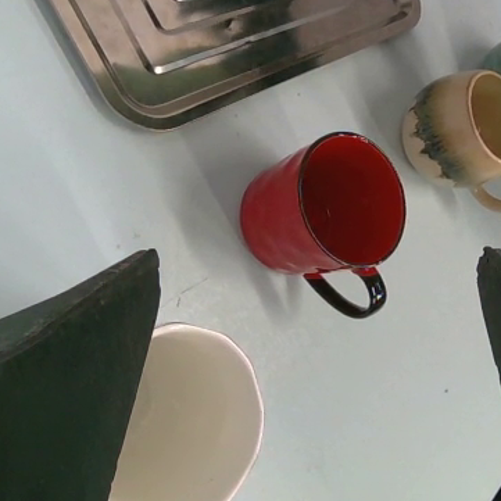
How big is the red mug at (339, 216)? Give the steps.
Actual size ≈ 10.1 cm
Endpoints: (266, 171), (393, 250)
Size in the image = sqrt((393 - 266)^2 + (250 - 171)^2) = 150 px
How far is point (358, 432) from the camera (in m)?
0.418
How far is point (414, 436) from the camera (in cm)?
45.1
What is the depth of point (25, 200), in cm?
31.2
